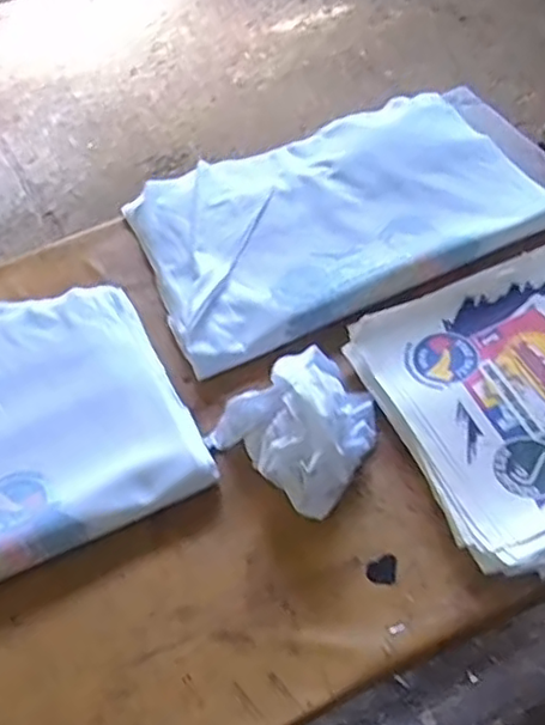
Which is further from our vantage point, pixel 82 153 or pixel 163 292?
pixel 82 153

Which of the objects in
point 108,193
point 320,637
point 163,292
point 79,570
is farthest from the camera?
point 108,193

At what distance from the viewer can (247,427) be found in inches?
32.45

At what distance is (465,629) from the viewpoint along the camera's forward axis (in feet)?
2.243

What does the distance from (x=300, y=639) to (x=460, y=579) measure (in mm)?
173

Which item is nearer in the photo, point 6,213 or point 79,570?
point 79,570

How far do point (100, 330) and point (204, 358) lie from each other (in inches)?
5.76

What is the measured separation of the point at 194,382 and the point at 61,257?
32.1cm

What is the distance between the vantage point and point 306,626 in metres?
0.691

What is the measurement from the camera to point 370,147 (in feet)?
3.603

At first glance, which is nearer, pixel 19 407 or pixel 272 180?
pixel 19 407

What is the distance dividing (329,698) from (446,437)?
0.297 metres

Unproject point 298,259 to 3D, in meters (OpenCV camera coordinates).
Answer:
(0.037, -0.136, 0.974)

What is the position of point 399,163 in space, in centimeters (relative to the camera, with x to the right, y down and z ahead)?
(18.7, -28.9, 107.4)

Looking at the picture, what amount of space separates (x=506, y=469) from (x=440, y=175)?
48.0 centimetres

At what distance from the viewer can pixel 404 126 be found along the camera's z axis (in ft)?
3.720

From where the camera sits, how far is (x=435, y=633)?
67.6 centimetres

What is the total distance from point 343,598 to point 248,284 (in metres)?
0.436

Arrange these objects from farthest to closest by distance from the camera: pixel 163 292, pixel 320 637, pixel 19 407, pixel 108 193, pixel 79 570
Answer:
pixel 108 193 → pixel 163 292 → pixel 19 407 → pixel 79 570 → pixel 320 637

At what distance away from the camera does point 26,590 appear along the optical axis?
2.455 ft

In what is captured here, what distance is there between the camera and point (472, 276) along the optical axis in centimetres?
90.1

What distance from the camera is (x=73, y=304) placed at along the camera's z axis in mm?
960

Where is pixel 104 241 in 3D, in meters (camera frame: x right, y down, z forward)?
(-0.242, -0.174, 1.077)
